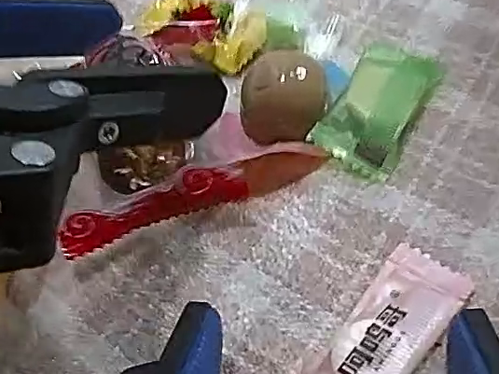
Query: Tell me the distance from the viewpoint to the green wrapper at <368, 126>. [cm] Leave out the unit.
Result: 15.7
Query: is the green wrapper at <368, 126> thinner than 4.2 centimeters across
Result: Yes
